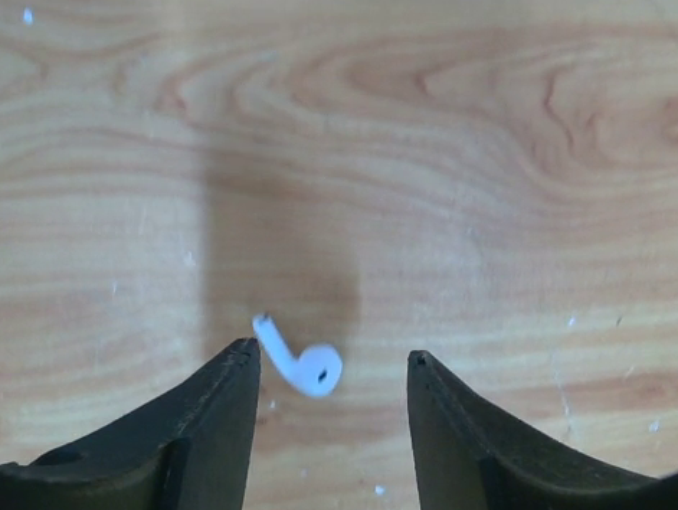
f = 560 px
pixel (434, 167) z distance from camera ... 176 mm
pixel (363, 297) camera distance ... 182 mm
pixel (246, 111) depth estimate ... 166 mm
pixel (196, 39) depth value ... 161 mm
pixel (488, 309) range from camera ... 187 mm
